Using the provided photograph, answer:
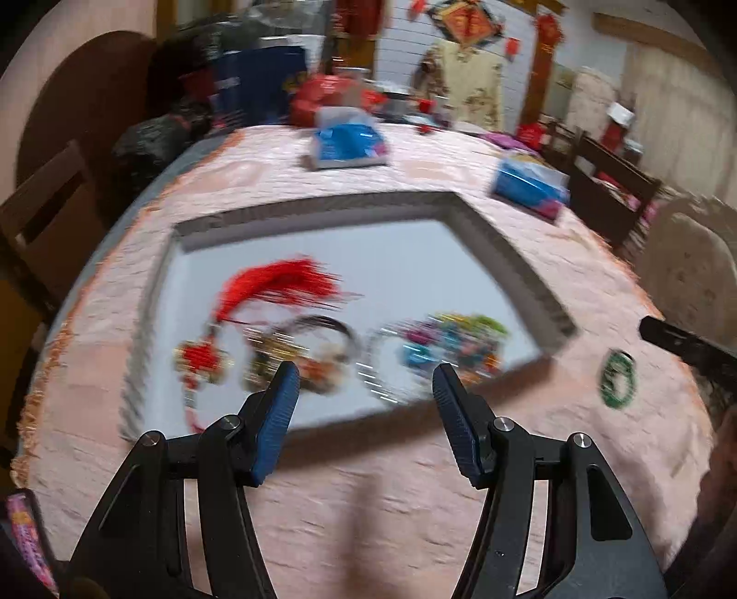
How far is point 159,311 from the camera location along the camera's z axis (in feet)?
0.63

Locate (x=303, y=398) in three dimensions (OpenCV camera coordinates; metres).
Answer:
(-0.040, 0.063, 0.174)

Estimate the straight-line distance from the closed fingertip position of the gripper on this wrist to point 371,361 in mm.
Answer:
68

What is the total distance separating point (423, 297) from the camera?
9.54 inches

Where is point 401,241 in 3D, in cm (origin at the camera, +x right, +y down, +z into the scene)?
(4.0, -6.4, 29.5)

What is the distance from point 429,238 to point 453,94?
2.82 metres

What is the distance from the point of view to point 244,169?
0.42 m

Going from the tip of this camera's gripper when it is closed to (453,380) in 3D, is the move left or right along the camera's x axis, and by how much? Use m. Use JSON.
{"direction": "right", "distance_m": 0.034}

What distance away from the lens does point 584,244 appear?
354 millimetres

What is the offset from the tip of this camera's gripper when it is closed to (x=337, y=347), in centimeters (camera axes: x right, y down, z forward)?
(-1.9, -0.2, 7.2)

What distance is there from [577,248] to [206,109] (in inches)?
51.14

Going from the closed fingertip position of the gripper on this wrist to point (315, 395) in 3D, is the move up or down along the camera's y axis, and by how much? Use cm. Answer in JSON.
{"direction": "down", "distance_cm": 2.6}

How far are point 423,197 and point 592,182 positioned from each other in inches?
33.23

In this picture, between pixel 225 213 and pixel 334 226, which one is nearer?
pixel 225 213

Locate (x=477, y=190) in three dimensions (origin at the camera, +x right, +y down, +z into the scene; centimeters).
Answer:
(19.1, -18.8, 42.6)

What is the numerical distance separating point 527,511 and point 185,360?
0.21m

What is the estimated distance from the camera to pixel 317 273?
250 mm

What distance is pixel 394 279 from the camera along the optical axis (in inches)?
10.03

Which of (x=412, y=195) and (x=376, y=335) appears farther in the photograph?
(x=412, y=195)

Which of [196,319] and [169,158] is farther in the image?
[169,158]

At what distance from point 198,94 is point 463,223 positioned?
122.2 centimetres

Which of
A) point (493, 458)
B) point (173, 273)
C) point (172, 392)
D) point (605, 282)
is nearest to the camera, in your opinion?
point (493, 458)

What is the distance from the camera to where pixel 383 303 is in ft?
0.77

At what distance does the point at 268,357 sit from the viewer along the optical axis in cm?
18.0

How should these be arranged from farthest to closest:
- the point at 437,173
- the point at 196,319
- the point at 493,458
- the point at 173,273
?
the point at 437,173
the point at 173,273
the point at 196,319
the point at 493,458

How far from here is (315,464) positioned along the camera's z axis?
0.15 metres

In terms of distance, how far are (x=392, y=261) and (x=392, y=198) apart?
8.5cm
